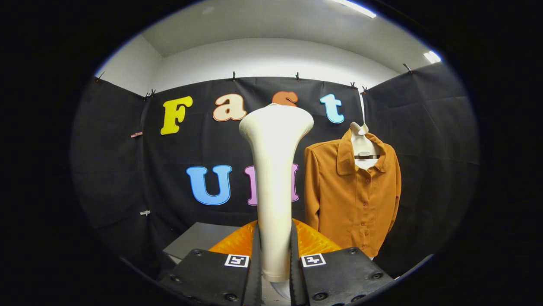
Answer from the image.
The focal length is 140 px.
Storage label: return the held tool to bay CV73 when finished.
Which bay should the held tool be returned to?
The held tool should be returned to bay CV73.
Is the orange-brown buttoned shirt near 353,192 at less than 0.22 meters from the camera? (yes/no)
No.
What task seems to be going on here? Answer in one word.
Steaming
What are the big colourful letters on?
A black cloth backdrop
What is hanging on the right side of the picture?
An orange-brown buttoned shirt
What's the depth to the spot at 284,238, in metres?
The spot at 284,238 sits about 0.101 meters away.
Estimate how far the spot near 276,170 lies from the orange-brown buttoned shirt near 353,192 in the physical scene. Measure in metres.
roughly 0.411 meters
